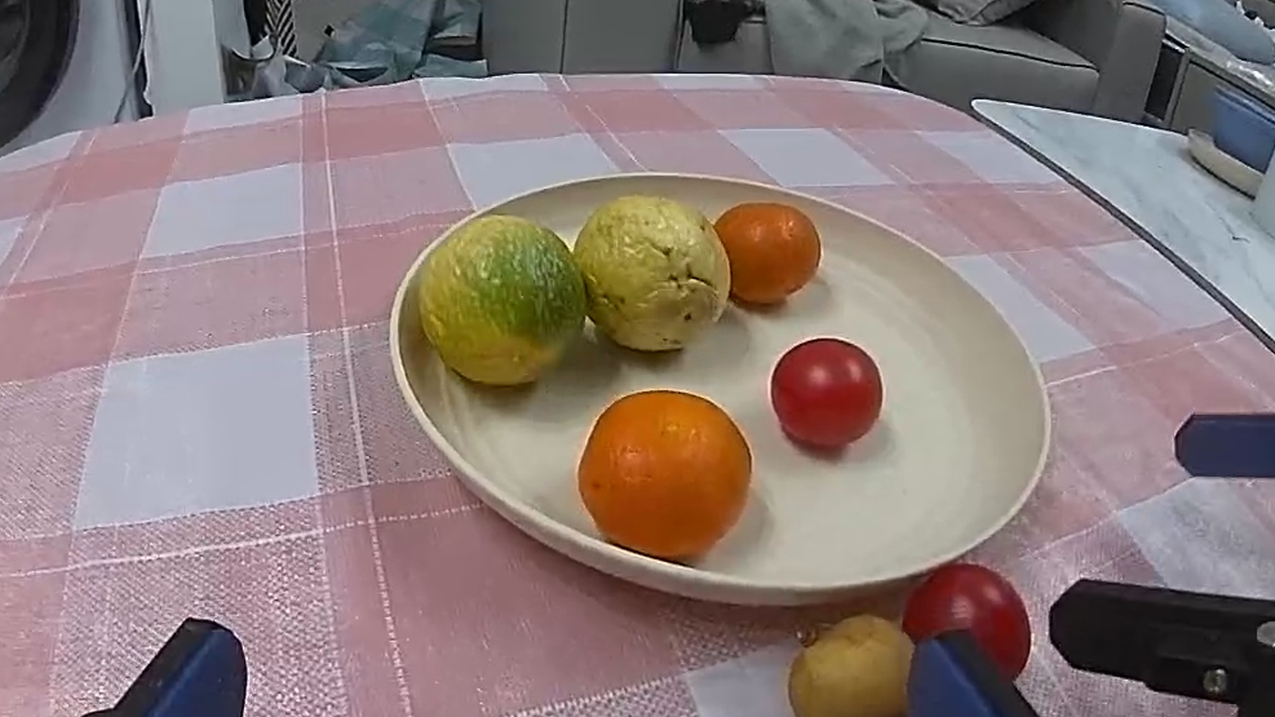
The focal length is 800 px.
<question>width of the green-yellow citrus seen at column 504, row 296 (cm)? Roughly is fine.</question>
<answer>roughly 5 cm</answer>
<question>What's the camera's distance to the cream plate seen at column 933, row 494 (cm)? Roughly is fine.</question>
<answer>roughly 21 cm</answer>
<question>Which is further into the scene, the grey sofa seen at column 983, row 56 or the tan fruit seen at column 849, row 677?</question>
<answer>the grey sofa</answer>
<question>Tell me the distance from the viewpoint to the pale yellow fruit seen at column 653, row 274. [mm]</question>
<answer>roughly 220 mm</answer>
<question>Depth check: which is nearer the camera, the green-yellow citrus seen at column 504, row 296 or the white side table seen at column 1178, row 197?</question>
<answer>the green-yellow citrus</answer>
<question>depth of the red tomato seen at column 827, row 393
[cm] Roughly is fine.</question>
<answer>roughly 21 cm</answer>
